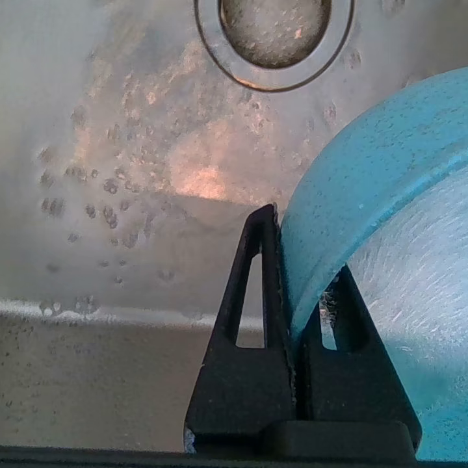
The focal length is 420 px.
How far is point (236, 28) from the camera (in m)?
0.296
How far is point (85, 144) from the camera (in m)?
0.301
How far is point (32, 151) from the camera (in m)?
0.294
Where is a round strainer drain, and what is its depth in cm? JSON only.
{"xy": [274, 41], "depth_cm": 30.5}
